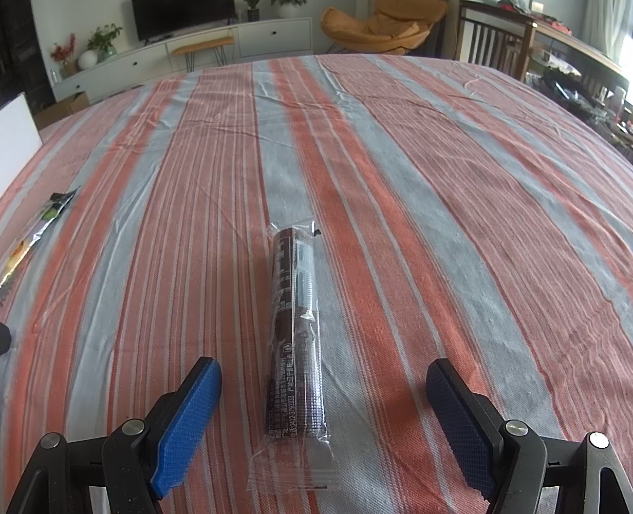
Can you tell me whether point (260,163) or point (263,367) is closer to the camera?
point (263,367)
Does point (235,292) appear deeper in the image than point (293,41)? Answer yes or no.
no
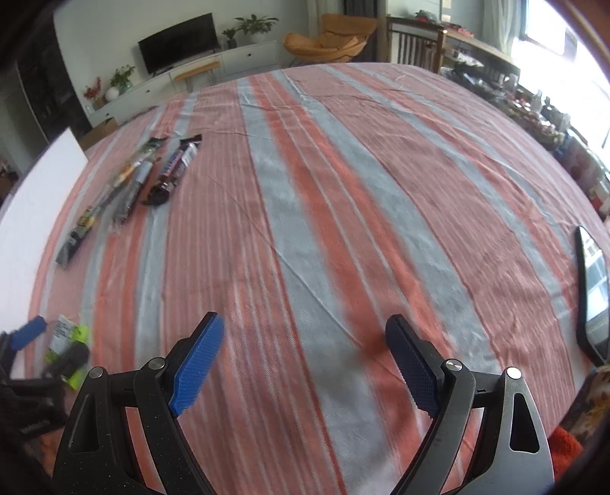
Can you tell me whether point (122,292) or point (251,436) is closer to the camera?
point (251,436)
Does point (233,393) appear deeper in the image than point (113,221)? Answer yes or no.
no
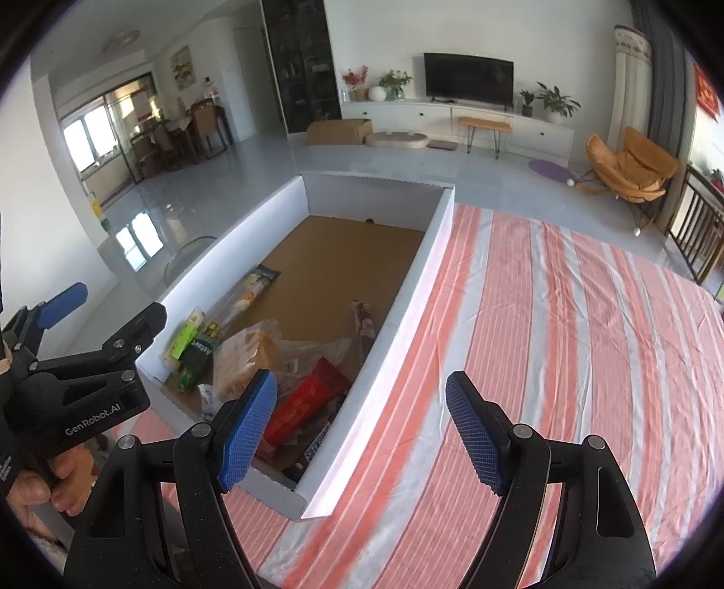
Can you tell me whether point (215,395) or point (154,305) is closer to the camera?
point (154,305)
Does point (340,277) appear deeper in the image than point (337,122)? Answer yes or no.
no
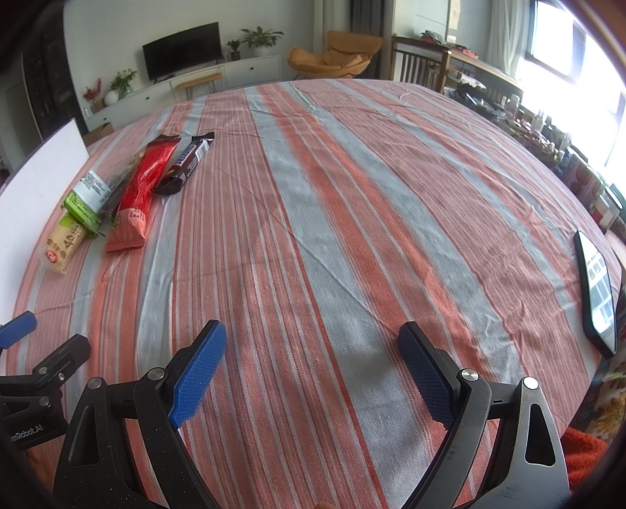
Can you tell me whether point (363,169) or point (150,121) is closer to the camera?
point (363,169)
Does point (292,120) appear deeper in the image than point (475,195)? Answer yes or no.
yes
